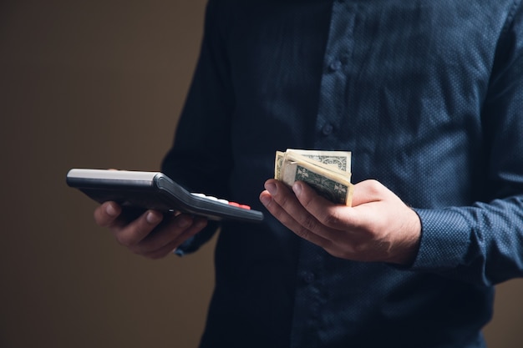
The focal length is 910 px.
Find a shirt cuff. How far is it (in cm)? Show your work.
Position in the image: (442, 240)
Endpoints: (434, 270), (449, 209)
Size in the image = √((449 - 434)² + (270 - 209)²) = 63 px
Physical size ≈ 6.4 cm
Distance = focal length · physical size / size in the image = 910 · 6.4 / 63 = 92.4 cm
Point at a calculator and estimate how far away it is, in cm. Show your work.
Position in the image: (154, 194)
Endpoints: (66, 176), (261, 216)
Size in the image = √((261 - 66)² + (216 - 176)²) = 199 px
Physical size ≈ 20.2 cm
Distance = focal length · physical size / size in the image = 910 · 20.2 / 199 = 92.4 cm
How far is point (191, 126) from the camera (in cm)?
123.1
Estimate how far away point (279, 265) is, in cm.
106.8
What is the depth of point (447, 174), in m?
1.01
